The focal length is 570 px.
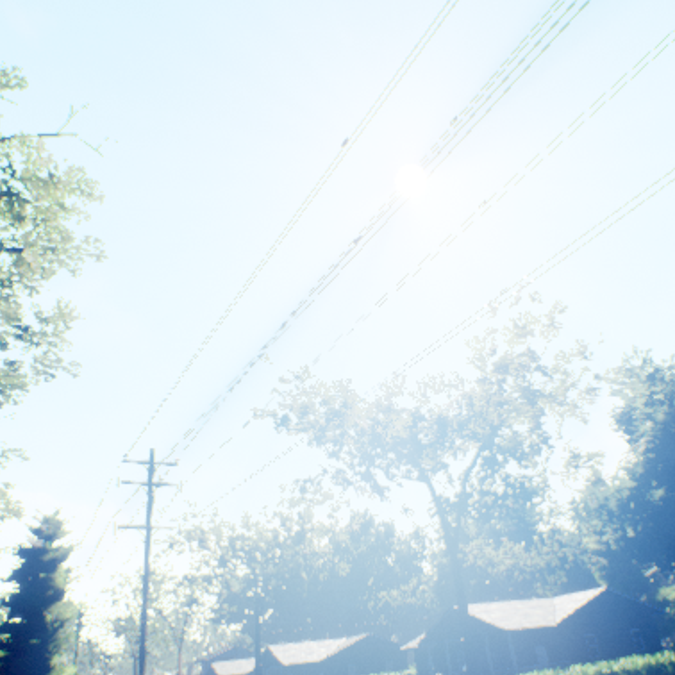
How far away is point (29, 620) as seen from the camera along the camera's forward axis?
122 ft

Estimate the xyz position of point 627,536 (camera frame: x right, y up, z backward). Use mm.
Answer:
(25301, -17493, -46465)

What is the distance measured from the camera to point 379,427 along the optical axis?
1263 inches

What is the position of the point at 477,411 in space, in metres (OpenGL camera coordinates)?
(8.18, -4.48, -32.11)

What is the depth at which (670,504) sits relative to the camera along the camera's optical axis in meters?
40.6

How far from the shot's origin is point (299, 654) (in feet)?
202

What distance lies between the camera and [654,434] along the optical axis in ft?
127

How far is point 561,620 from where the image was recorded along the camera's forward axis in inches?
1488

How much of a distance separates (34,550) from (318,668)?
38678 millimetres

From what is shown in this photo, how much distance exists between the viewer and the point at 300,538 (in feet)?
179

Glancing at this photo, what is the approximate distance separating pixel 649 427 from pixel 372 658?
43.2 meters

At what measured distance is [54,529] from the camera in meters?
41.8

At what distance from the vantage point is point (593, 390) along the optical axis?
3278cm

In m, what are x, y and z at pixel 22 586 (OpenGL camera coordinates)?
(-20.85, -16.89, -37.79)
